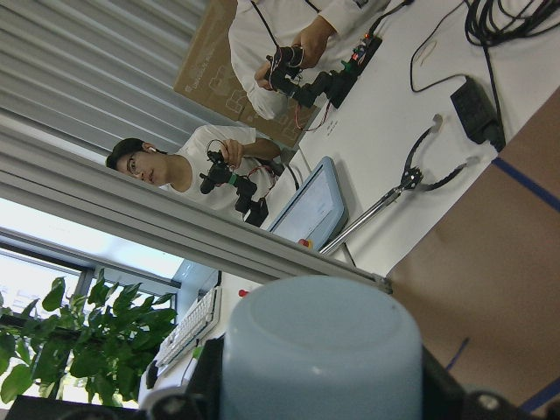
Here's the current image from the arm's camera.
1. Give me the range from the camera to pixel (212, 383). (Unit: centimeters) Reply in plain English.
The distance from the camera to pixel (212, 383) is 12.3 cm.
2. Which is further off, pixel (73, 94) or pixel (440, 297)? Reply in plain English.
Of pixel (73, 94) and pixel (440, 297), the more distant from the viewpoint is pixel (73, 94).
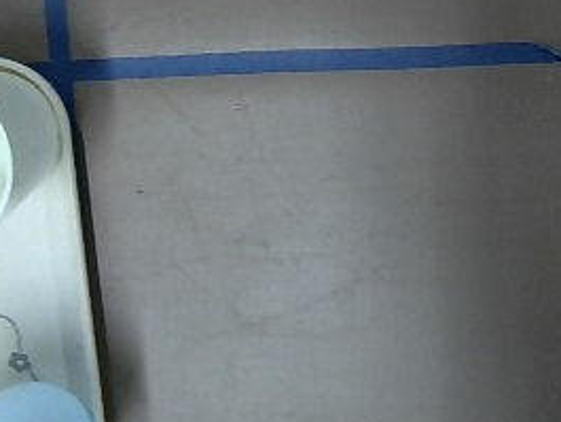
3. Give me the range from the camera to pixel (382, 41). (Unit: centimeters) Reply in plain English.
The distance from the camera to pixel (382, 41) is 44.2 cm.
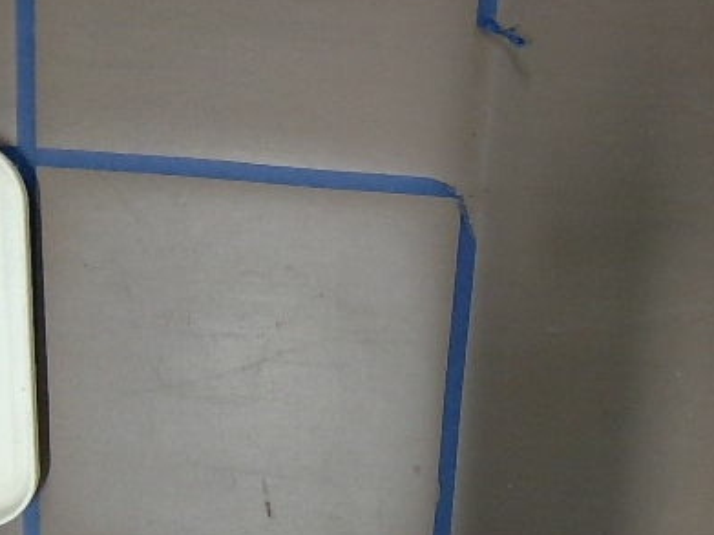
4. Give me the range from the camera to pixel (313, 134). (Unit: centimeters) Reply in plain English.
The distance from the camera to pixel (313, 134) is 45.9 cm.
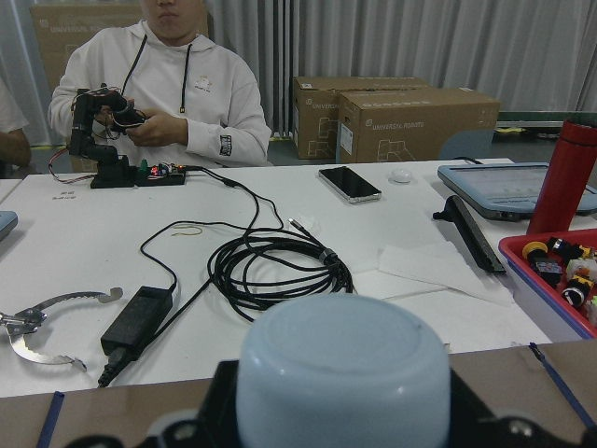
5. Give me the range from the camera to pixel (332, 189). (Unit: centimeters) Reply in plain English.
The distance from the camera to pixel (332, 189) is 95.6 cm.
